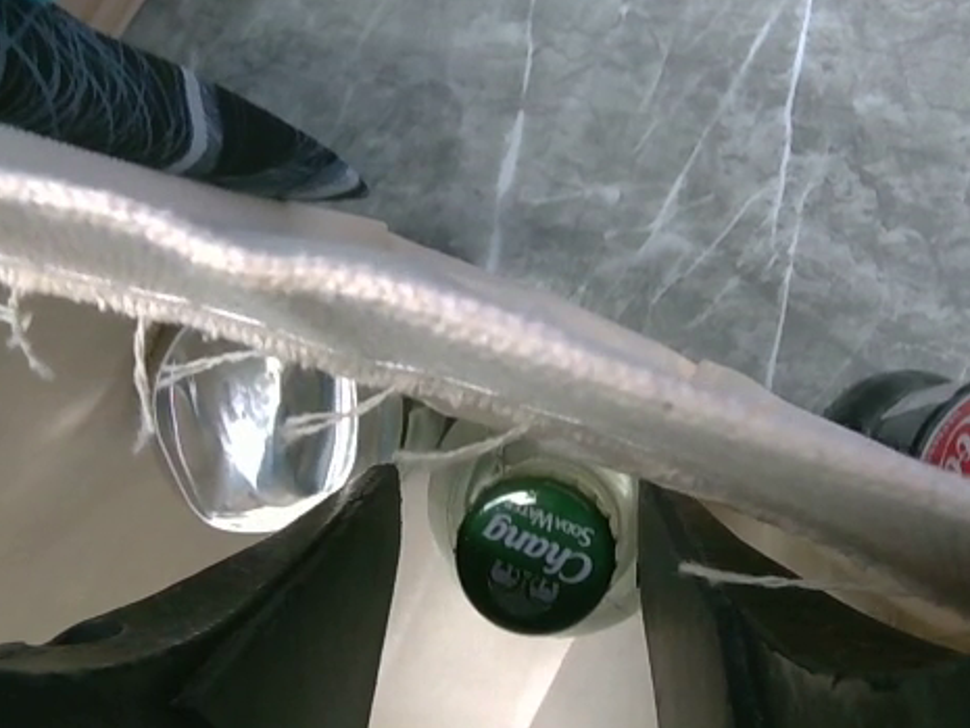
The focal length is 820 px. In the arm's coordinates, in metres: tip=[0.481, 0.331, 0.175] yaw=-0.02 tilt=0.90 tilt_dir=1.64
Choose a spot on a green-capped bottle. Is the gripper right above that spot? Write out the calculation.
Green-capped bottle: pixel (535, 526)
Where the gripper would land: (514, 488)
Error right in the picture ~ 0.006 m
Error up in the picture ~ -0.005 m
Picture right, in the arm's axes = (cos(yaw), sin(yaw)) = (cos(-0.02), sin(-0.02)) = (1.000, -0.020)
Picture up, in the arm's axes = (-sin(yaw), cos(yaw)) = (0.020, 1.000)
Move = error right * picture right + error up * picture up = 0.006 * (1.000, -0.020) + (-0.005) * (0.020, 1.000) = (0.006, -0.005) m
New position = tip + move = (0.481, 0.331) + (0.006, -0.005) = (0.487, 0.326) m
Length of the move = sqrt(0.006**2 + (-0.005)**2) = 0.008 m
Lined up (within 0.02 m)? 0.008 < 0.02, so yes
